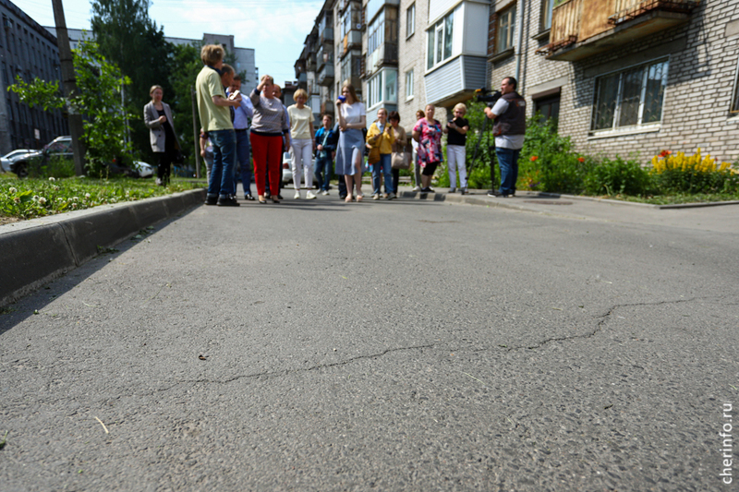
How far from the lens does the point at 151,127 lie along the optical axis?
9.22m

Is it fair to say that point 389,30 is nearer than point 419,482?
No

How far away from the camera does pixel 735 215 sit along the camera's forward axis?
6.55 m

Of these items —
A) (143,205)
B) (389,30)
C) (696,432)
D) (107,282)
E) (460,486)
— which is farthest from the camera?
(389,30)

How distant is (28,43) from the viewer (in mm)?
41562

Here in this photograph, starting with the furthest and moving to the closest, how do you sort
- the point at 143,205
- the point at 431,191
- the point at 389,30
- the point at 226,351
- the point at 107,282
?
the point at 389,30, the point at 431,191, the point at 143,205, the point at 107,282, the point at 226,351

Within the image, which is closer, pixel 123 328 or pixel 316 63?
pixel 123 328

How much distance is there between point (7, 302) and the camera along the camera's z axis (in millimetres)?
2365

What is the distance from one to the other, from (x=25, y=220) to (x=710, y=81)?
12010 millimetres

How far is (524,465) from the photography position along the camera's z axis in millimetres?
1221

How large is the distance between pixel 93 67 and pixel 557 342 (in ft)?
35.5

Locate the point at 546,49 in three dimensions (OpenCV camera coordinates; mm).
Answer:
(5359, -5960, 14188)

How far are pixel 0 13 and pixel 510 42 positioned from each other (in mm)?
14744

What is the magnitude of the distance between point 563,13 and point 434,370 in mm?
13880

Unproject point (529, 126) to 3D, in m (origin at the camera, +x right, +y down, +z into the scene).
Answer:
(5.07, -3.80, 14.80)

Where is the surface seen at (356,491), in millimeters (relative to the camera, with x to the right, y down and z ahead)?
(-32, 589, 1122)

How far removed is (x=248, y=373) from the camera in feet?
5.62

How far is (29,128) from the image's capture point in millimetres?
45156

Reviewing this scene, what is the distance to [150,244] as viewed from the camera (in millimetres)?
4160

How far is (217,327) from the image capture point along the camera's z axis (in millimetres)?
2178

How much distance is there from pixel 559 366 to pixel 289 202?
7457 mm

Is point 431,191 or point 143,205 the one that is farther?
point 431,191

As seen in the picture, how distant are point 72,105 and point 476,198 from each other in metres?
8.23
